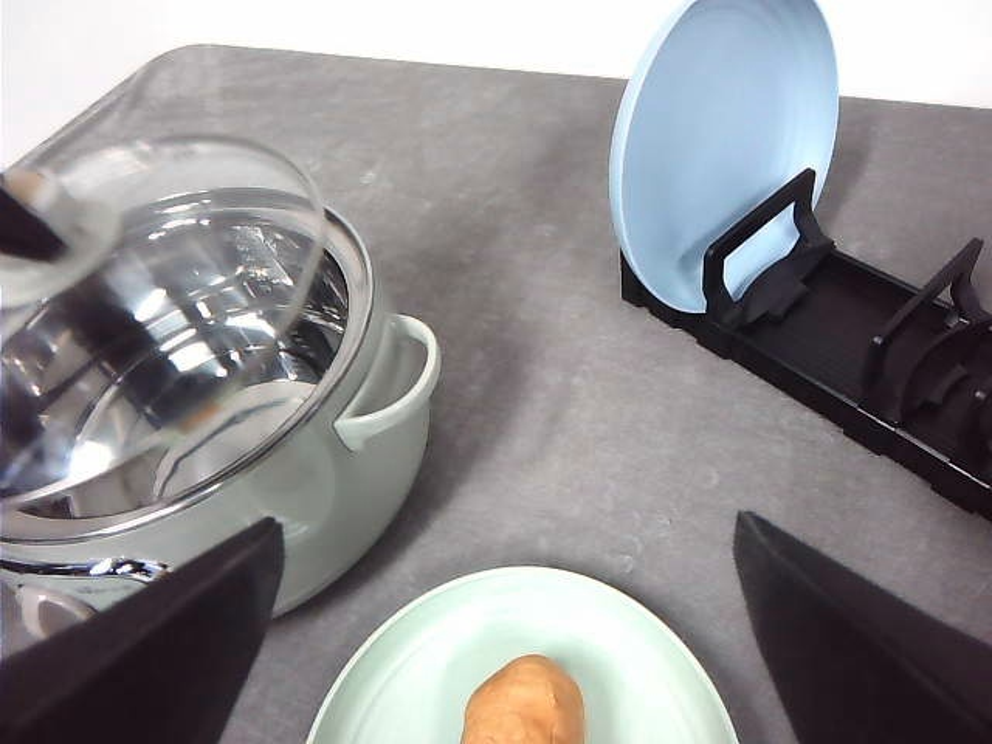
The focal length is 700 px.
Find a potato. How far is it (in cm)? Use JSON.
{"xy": [529, 704], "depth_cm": 29.7}
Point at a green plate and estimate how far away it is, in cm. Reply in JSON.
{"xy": [405, 688], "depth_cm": 35.8}
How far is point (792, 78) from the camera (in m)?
0.46
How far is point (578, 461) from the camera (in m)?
0.44
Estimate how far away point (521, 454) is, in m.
0.45
